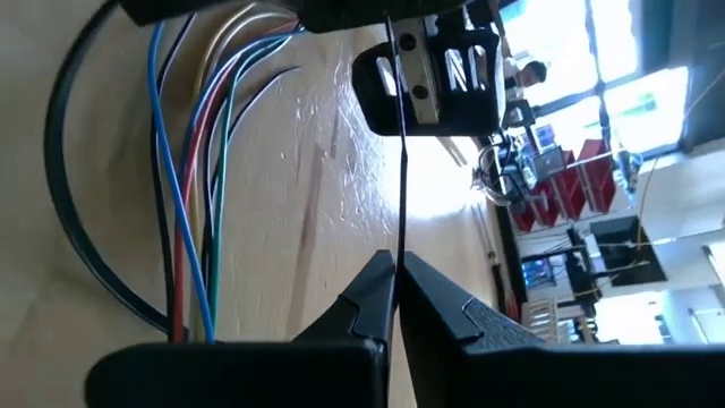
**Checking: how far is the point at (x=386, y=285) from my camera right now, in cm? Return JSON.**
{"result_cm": 7.9}

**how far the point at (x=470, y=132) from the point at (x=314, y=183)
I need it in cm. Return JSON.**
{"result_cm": 9.9}

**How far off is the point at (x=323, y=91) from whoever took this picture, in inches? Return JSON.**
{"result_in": 10.1}

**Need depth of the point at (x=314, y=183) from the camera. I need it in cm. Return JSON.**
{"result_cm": 21.4}

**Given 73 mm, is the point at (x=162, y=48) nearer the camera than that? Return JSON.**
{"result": false}

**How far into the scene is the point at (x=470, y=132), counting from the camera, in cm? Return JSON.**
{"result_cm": 14.6}

